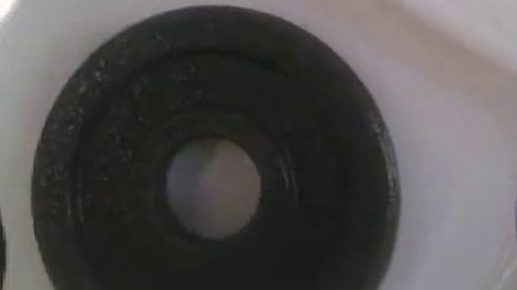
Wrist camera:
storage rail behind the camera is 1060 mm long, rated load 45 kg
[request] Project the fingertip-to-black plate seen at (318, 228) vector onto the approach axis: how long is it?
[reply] About 1.9 inches.
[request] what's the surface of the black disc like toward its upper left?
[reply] It looks rough and speckled, with small lighter flecks.
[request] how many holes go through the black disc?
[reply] one
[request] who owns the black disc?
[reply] can't tell from the photo
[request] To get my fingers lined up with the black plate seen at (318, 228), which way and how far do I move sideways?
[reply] Right by 0.8 inches.
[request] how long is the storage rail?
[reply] 1060 mm
